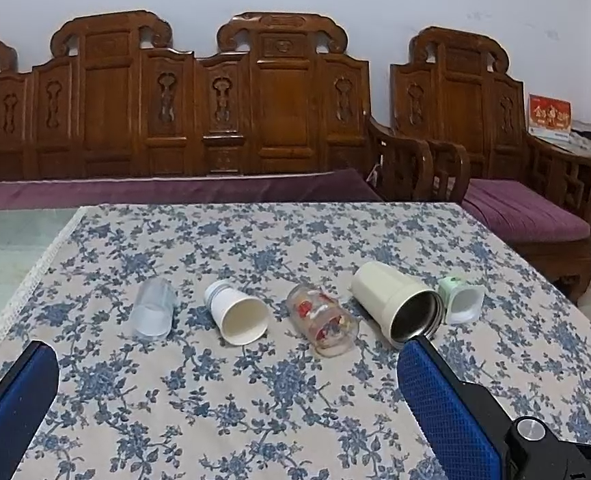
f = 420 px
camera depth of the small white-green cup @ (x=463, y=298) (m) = 0.61
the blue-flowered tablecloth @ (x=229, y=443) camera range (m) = 0.40
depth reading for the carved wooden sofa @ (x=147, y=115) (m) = 1.54
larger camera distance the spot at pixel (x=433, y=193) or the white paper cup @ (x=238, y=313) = spot at pixel (x=433, y=193)
